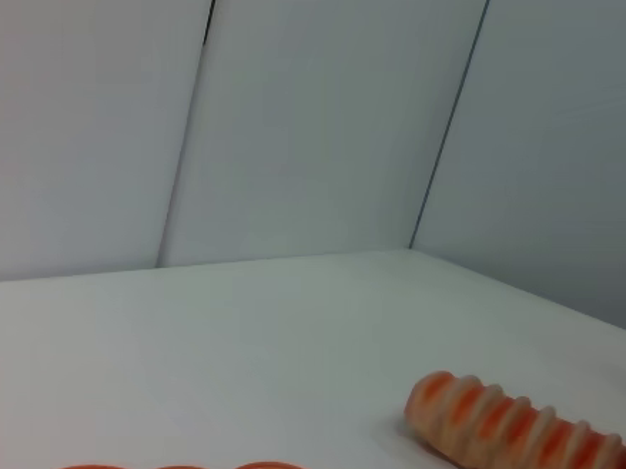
How far is pixel 156,77 from me, looking through this camera? No need to be exact. Use a full sentence.
Answer:
From the viewpoint of this photo, pixel 156,77 is 61 centimetres away.
camera to the bread at 541,454 longer than camera to pixel 274,153? Yes or no?
Answer:
no
Would pixel 354,123 be more than 110 centimetres from the camera in this shot? Yes or no?
Answer:
no
Next: pixel 394,367 or pixel 190,268, which is closer to the camera? Use a full sentence.
Answer:
For pixel 394,367 versus pixel 190,268, closer to the camera is pixel 394,367.
Estimate, in the real 3D scene, the distance from pixel 367,406 to pixel 274,153. No need to be exact. Use a full sentence.
Answer:
The distance from pixel 367,406 to pixel 274,153 is 29 centimetres.
does pixel 160,359 exceed 100 centimetres in distance from the camera
Yes or no?
Answer:
no
